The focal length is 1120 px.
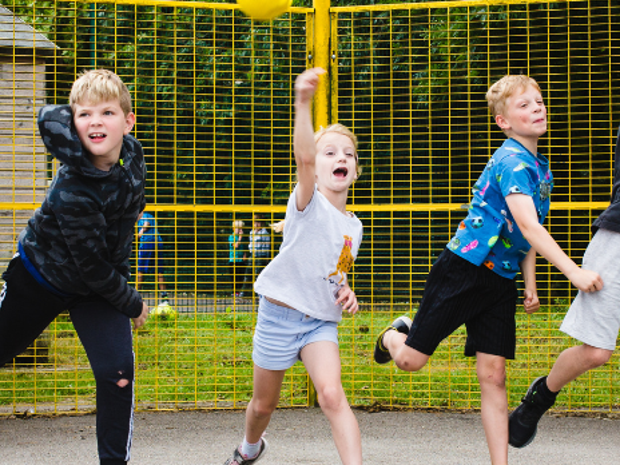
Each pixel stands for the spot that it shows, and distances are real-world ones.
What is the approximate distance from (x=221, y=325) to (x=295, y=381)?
0.61 m

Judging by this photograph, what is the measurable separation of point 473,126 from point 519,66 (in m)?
1.60

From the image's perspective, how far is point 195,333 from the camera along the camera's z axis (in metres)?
6.80

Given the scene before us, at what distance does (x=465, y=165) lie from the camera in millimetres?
8094

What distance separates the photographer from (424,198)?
7.12 metres

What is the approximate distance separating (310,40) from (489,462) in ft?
8.84

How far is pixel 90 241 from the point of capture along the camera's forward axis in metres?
4.14

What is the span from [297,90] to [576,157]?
9.56ft

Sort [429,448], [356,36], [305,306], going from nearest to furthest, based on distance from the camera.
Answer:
[305,306], [429,448], [356,36]

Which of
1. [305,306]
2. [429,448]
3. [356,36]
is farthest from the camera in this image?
[356,36]

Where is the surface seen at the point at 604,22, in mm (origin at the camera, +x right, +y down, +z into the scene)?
(1956, -1401, 7216)

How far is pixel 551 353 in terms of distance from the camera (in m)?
6.50

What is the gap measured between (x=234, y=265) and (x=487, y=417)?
2.52 metres

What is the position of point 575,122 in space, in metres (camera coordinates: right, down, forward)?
(1.56, -0.65, 6.46)

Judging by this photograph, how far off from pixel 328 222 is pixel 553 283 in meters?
2.71

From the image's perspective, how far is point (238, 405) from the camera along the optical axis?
6800 mm

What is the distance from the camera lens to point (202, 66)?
768 cm

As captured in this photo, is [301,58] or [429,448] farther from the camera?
[301,58]

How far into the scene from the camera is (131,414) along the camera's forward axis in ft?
14.1

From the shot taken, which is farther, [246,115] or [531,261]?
[246,115]

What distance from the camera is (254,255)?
22.7 feet

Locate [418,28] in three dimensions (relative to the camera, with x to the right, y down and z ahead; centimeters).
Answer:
(71, -135, 730)
